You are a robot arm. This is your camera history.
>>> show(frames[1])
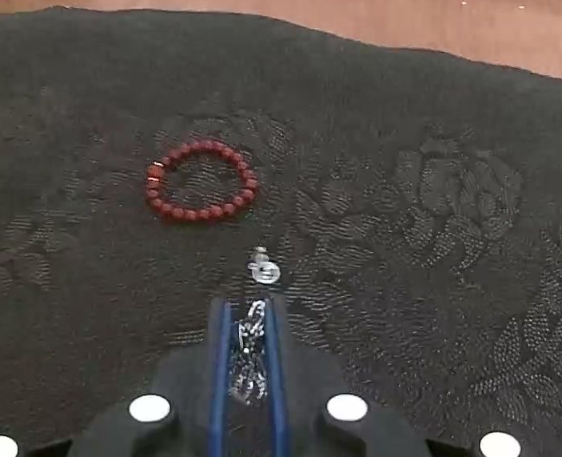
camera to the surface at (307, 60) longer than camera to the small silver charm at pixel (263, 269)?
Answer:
yes
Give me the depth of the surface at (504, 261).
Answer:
I'd estimate 0.279 m.
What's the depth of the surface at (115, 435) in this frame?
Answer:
Depth: 0.072 m.
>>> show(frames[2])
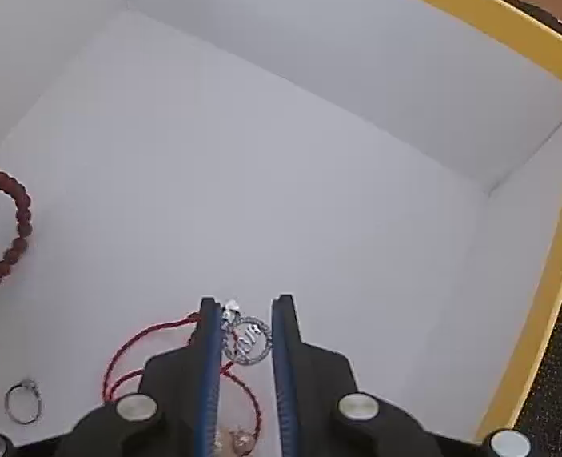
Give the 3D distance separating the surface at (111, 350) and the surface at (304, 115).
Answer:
Approximately 0.145 m.
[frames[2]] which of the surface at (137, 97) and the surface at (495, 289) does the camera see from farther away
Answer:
The surface at (137, 97) sits farther back.
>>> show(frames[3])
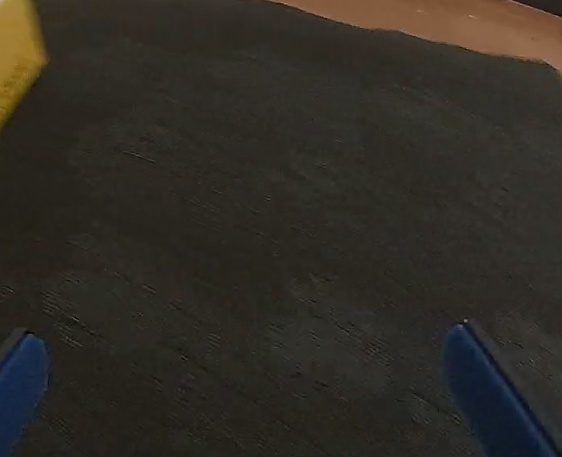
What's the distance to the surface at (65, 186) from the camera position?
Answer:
It's 0.382 m away.
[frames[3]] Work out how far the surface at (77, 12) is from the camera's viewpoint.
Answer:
0.519 m.
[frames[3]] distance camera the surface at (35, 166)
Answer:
Roughly 0.389 m from the viewpoint.
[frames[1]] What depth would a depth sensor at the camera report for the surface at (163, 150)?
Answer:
Close to 0.319 m.
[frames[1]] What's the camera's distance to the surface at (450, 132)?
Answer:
Maybe 0.332 m.
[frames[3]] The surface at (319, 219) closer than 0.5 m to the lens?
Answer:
yes
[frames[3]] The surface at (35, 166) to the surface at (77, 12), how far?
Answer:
Estimated: 0.248 m.
